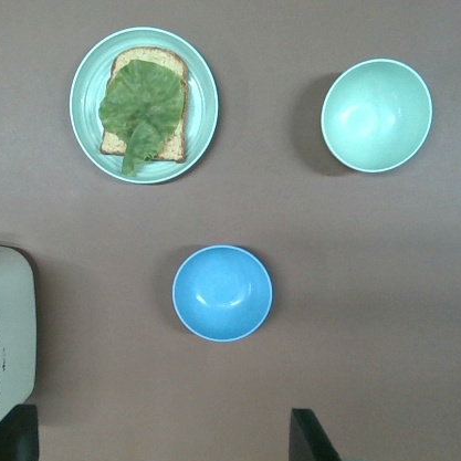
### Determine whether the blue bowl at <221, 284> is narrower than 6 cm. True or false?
false

